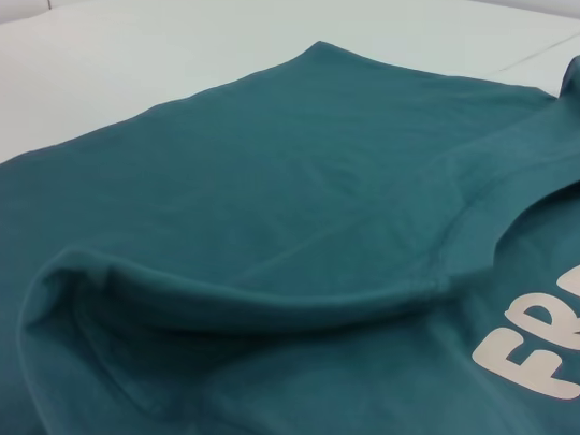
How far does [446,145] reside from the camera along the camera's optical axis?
49.9 centimetres

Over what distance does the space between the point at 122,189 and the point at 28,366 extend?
191mm

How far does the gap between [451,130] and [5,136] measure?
36.1 cm

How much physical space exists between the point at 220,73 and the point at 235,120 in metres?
0.131

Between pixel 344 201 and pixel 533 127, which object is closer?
pixel 344 201

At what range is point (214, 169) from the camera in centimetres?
47.6

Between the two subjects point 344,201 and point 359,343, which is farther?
point 344,201

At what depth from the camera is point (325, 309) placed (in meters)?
0.309

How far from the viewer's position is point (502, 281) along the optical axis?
1.157 feet

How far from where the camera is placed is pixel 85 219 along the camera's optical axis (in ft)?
1.368

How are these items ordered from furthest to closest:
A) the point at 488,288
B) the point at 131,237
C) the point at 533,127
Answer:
the point at 533,127
the point at 131,237
the point at 488,288

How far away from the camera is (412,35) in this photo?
0.766 meters

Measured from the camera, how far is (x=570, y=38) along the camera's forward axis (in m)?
0.743

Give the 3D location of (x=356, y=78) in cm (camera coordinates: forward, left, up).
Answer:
(63.0, -6.3, 13.2)

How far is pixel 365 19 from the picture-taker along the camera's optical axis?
83.0 cm

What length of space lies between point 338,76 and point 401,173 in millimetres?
206

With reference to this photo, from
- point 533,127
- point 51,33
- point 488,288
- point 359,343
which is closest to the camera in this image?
point 359,343

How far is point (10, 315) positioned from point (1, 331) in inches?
0.52

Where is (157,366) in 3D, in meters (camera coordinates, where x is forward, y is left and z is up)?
(0.290, 0.059, -0.067)

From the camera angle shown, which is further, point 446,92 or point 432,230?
point 446,92

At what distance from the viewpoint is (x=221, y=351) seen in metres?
0.299

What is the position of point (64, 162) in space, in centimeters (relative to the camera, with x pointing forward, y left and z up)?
(49.2, 17.0, 4.2)

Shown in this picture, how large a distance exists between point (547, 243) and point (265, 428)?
0.692 feet
